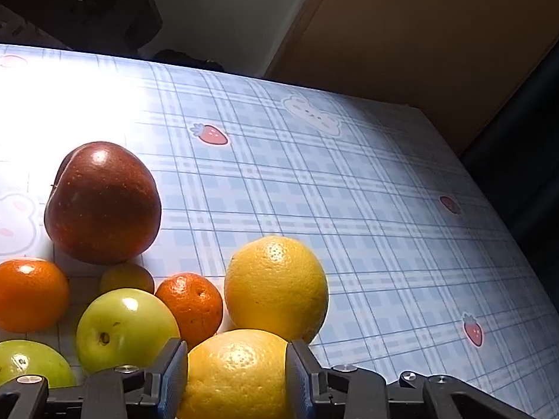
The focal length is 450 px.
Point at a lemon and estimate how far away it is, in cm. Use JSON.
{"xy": [274, 283], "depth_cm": 21.2}
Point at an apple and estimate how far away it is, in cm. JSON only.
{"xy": [126, 326], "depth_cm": 17.1}
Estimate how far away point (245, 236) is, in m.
0.281
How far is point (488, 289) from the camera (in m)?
0.362
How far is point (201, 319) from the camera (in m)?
0.207
